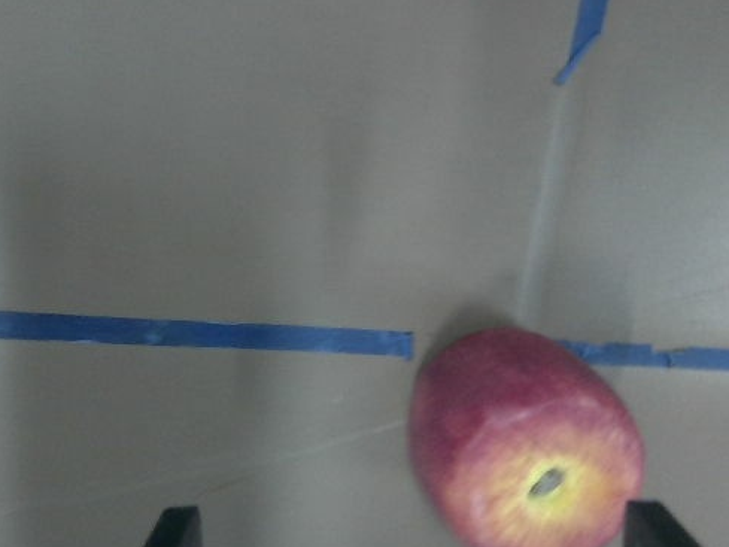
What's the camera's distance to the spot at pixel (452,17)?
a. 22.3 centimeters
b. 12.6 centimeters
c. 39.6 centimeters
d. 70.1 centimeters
a
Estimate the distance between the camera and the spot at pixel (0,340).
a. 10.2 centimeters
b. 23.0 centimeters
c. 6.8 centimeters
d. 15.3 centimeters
b
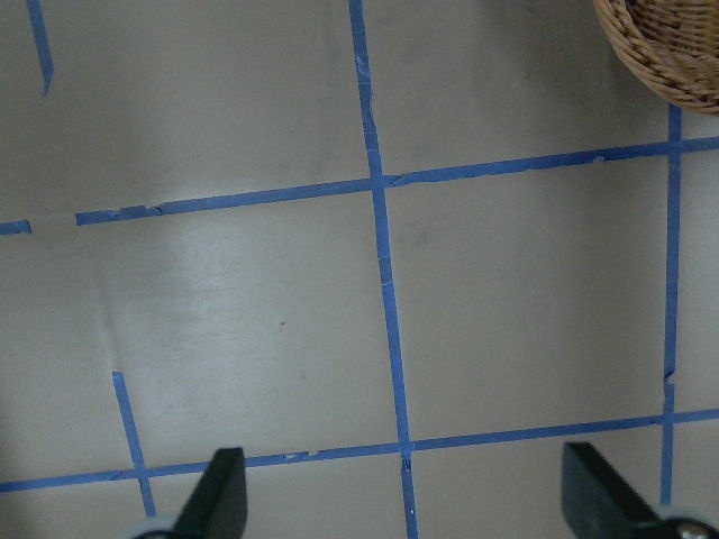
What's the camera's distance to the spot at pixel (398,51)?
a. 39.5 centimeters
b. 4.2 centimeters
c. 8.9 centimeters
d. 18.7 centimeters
a
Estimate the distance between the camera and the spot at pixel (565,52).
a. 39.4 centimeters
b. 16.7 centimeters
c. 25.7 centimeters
a
